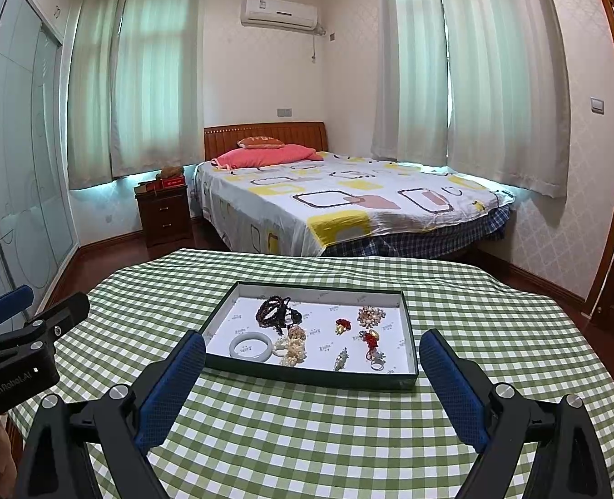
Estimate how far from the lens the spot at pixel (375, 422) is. 296 millimeters
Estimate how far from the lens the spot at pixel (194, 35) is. 1905 millimeters
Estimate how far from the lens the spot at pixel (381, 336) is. 448 millimeters
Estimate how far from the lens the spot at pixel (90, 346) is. 402 millimeters
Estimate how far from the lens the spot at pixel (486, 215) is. 1298 millimeters
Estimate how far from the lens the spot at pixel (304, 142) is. 2984 millimeters
